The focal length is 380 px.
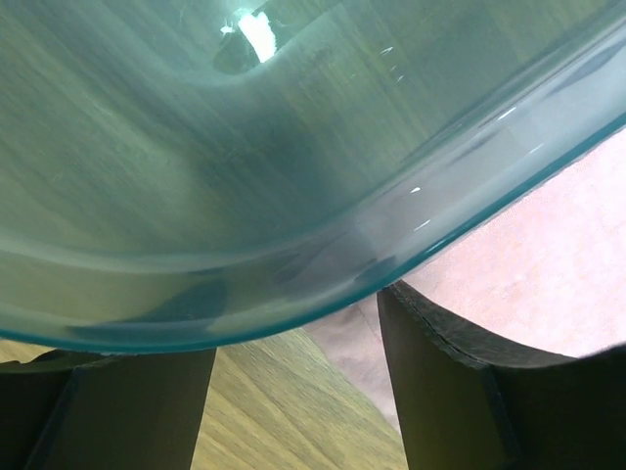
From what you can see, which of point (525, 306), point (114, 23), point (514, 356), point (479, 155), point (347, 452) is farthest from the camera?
point (347, 452)

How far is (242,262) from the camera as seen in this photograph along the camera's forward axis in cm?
14.4

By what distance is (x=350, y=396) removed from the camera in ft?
0.568

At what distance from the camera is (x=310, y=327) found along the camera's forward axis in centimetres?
15.9

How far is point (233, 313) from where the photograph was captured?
0.150m

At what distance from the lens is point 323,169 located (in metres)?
0.136

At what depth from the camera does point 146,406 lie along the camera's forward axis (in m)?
0.082

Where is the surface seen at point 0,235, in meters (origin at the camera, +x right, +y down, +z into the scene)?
(-0.113, -0.002, 0.135)

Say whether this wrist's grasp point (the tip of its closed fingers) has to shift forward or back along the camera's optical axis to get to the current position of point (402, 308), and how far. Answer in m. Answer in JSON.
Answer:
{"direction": "back", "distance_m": 0.039}

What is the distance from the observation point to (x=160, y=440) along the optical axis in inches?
3.55

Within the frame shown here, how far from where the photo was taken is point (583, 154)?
0.142 meters

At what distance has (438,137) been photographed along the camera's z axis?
13.5 cm

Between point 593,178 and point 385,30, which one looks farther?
point 593,178

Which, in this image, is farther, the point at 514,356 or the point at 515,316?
the point at 515,316

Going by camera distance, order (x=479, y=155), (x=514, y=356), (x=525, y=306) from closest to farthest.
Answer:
(x=514, y=356) → (x=479, y=155) → (x=525, y=306)

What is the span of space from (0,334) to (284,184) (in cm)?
12.6

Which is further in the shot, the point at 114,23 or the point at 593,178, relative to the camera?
the point at 593,178

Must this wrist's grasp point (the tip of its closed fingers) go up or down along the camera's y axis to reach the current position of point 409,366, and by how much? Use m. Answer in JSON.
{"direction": "down", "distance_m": 0.018}

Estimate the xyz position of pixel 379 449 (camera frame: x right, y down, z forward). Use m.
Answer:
(0.031, 0.102, 0.186)

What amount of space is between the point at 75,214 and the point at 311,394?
4.72 inches

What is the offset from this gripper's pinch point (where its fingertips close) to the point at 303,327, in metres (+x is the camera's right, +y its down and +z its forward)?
(0.001, 0.020, 0.010)

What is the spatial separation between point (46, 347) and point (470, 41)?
0.641 ft

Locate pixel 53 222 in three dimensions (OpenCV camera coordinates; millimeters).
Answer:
(-94, -6, 135)

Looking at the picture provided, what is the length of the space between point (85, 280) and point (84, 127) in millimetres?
56

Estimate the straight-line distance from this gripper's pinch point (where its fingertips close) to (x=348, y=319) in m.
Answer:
0.028

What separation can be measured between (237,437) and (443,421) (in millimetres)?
129

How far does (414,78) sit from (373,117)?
1.8 cm
